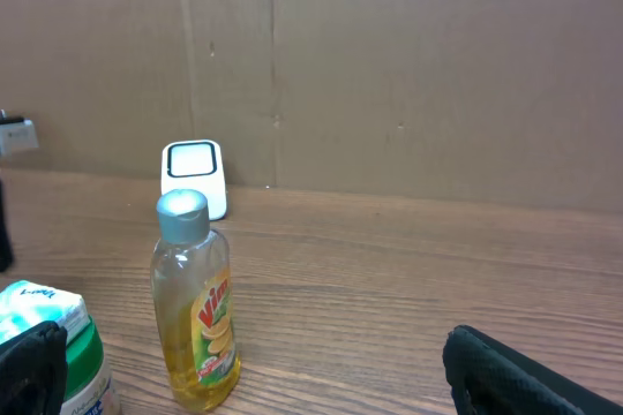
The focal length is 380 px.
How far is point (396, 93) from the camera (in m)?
0.545
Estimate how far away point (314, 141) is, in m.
0.606
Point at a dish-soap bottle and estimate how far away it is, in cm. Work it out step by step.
Location: (192, 283)
Edges: (155, 303), (230, 296)
Size in the image = sqrt((230 - 155)^2 + (303 - 296)^2) = 75 px
Real size: about 5.0 cm
Distance from the camera = focal length * real size / size in the image = 380 * 5.0 / 75 = 25.3 cm
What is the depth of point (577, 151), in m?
0.514
